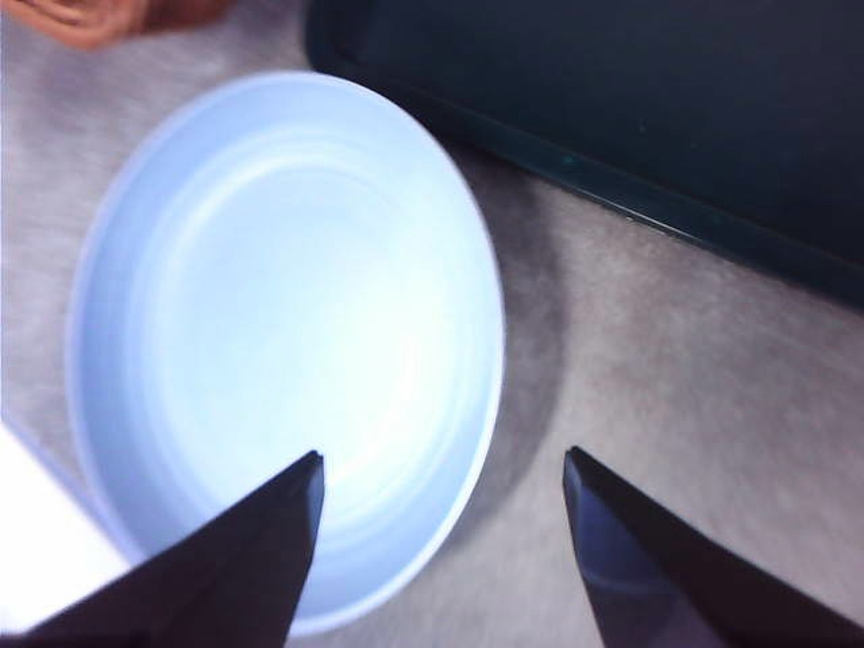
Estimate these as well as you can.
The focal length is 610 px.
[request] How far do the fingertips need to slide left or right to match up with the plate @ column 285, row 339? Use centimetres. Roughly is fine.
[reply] 6 cm left, approximately.
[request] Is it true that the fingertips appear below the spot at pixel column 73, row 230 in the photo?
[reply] Yes.
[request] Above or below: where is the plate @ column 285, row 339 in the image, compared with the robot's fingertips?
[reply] The plate @ column 285, row 339 appears above the robot's fingertips in the image.
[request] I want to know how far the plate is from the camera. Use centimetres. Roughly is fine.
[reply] Its depth is about 25 cm.
